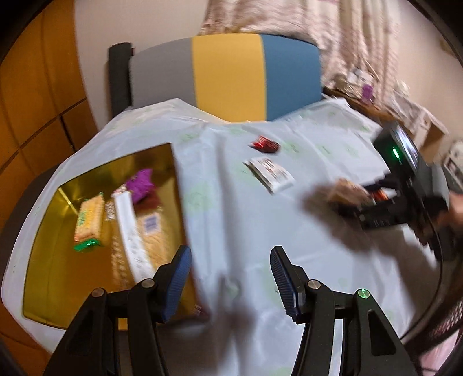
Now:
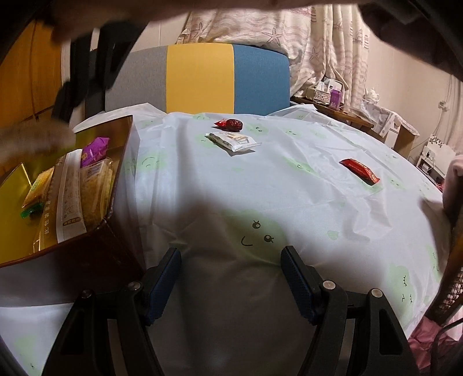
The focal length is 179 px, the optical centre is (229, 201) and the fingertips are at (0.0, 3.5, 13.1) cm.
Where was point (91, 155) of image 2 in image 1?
[137, 192]
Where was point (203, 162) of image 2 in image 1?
[246, 205]
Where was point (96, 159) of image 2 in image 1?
[145, 198]
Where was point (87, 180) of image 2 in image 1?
[148, 235]
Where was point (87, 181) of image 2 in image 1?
[148, 236]
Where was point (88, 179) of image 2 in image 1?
[149, 235]
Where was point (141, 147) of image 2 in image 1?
[183, 177]
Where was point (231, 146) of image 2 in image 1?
[270, 185]
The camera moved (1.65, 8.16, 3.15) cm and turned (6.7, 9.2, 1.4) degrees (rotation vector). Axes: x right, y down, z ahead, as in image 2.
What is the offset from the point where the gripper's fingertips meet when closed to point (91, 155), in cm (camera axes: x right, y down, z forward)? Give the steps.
Same point in image 1: (137, 192)
Lens distortion: too large to triangulate
Depth by eye ≈ 18.1 cm
Right of the camera ≈ -18.7 cm
Down from the camera ≈ -6.3 cm
From the fingertips = (right, down, depth) - fingertips = (-18.7, -6.3, 18.1) - (0.0, 3.5, 13.1) = (-18.7, -9.8, 5.0) cm
Would closing now pinch that exact spot? no
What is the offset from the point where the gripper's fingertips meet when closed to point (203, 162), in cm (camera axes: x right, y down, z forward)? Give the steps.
Same point in image 1: (246, 205)
Lens distortion: small
With the camera's turn undone = (246, 205) rotated by (-6.7, -9.2, -1.4) degrees = (218, 226)
Disparity in y = 226 - 162 = 64 px
Pixels from centre = 226 - 201 = 25 px
Depth = (focal length * move down - pixels from centre * move ahead) / disparity = (179 * 8.16 - 25 * 3.15) / 64 = (1460.64 - 78.75) / 64 = 1381.89 / 64 = 21.6 cm
Right of the camera ≈ -3.2 cm
Down from the camera ≈ -4.9 cm
From the fingertips = (right, down, depth) - fingertips = (-3.2, -4.9, 21.6) - (0.0, 3.5, 13.1) = (-3.2, -8.4, 8.5) cm
Would closing now pinch that exact spot? no
